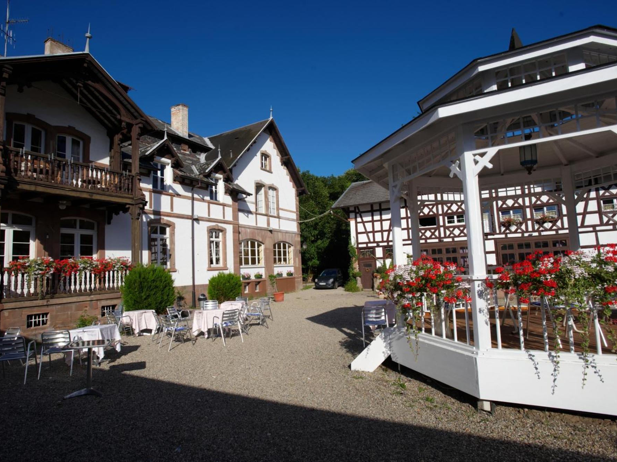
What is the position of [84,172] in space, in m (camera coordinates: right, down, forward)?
(-6.15, -1.60, 10.63)

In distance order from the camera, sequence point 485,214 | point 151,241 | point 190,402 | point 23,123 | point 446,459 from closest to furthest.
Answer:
point 446,459, point 190,402, point 23,123, point 151,241, point 485,214

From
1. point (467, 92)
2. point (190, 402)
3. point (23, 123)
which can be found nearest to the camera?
point (190, 402)

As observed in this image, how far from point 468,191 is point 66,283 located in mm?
10109

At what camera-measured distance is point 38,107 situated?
36.4 feet

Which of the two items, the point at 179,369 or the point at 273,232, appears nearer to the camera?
the point at 179,369

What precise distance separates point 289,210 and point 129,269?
479 inches

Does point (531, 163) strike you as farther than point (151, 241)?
No

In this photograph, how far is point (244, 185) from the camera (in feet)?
64.8

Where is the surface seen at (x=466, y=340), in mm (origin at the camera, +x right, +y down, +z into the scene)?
(1906, 1328, 4856)

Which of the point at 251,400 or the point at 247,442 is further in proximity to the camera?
the point at 251,400

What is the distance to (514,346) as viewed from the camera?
4718mm

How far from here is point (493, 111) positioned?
4.78 metres

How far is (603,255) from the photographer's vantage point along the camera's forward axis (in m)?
4.10

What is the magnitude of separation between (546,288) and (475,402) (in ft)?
5.20

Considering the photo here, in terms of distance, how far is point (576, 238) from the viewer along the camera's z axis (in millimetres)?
7158

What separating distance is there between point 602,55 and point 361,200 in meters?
18.3

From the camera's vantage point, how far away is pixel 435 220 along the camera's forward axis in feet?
69.7

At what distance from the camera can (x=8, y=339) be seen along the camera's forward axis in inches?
242

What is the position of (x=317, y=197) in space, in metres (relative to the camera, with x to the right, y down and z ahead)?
(0.84, -3.15, 37.06)

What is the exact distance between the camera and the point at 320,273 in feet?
93.5

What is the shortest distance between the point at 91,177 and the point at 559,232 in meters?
18.3

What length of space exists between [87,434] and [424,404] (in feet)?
12.4
